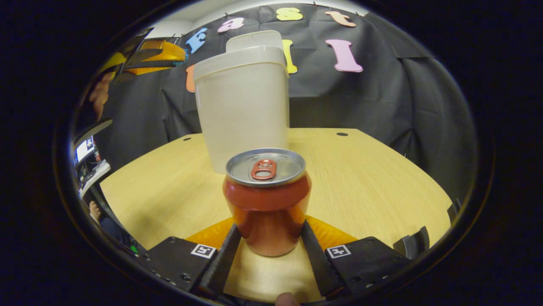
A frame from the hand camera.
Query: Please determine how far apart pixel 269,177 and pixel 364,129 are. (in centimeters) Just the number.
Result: 77.8
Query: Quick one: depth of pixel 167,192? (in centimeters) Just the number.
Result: 22.1
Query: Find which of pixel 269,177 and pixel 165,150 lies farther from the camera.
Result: pixel 165,150
